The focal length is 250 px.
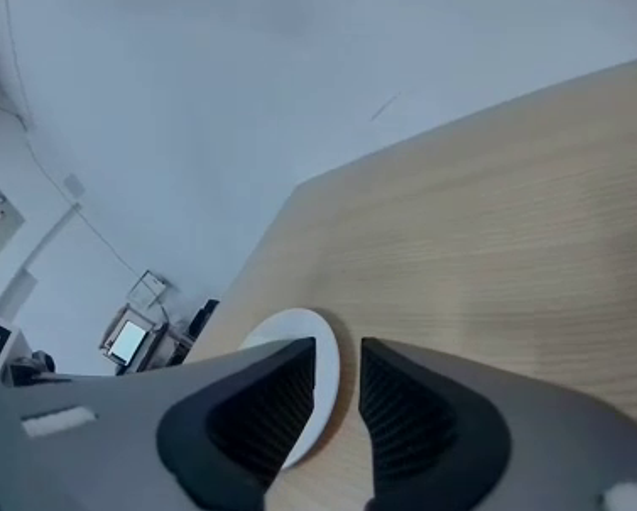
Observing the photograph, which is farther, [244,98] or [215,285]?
[215,285]

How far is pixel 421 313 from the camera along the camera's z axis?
17.8cm

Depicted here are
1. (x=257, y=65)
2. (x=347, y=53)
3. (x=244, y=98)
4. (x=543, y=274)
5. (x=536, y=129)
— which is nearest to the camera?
(x=543, y=274)

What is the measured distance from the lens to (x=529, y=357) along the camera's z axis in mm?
111

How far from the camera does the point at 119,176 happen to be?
913mm

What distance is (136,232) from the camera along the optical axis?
1393 mm

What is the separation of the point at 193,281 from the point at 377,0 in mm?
1695

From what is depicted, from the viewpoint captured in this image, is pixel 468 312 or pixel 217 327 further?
pixel 217 327

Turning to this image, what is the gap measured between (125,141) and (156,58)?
0.425 metres

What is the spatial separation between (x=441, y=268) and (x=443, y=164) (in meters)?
0.137

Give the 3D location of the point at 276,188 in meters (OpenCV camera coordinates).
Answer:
(-0.099, -0.153, 0.575)

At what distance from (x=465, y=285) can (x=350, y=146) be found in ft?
1.048

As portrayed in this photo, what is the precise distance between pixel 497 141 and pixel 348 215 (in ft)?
0.651

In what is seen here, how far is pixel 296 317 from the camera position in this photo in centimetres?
24.9

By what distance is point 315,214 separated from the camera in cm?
39.8

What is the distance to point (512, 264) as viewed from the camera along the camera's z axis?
14.6cm

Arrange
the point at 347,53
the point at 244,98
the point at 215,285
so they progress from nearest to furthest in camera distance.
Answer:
the point at 347,53 → the point at 244,98 → the point at 215,285

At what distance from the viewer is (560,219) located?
133 millimetres

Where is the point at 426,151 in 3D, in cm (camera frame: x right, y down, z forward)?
(13.9, -13.2, 29.2)

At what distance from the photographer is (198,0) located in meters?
0.266

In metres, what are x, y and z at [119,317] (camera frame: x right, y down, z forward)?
(-1.435, 0.477, 1.627)

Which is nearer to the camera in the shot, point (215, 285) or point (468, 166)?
point (468, 166)
